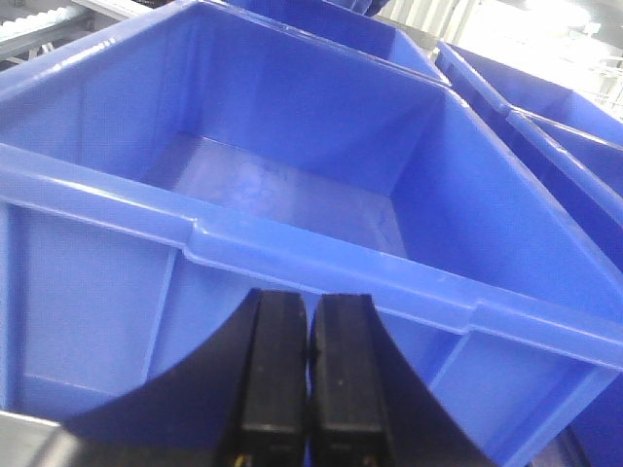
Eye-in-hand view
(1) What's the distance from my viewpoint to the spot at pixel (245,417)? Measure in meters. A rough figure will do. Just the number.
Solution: 0.07
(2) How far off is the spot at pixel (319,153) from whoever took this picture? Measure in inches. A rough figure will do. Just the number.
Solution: 26
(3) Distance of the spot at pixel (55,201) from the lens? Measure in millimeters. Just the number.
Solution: 186
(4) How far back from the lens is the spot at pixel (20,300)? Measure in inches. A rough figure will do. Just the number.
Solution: 9
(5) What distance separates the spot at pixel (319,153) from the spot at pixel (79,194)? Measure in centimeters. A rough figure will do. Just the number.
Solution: 49
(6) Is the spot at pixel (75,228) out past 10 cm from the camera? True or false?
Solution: true
